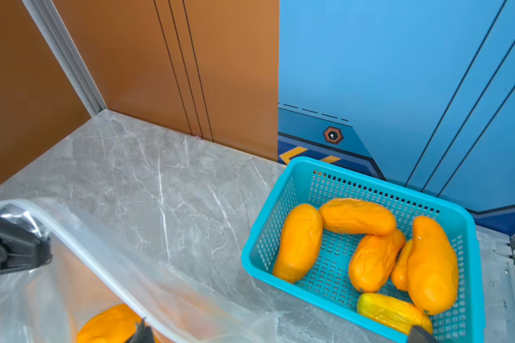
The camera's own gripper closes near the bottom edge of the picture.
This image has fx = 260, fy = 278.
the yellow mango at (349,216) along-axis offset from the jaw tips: 365mm.
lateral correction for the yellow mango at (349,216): Right.
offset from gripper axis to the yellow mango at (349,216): Right by 128mm; down by 175mm.
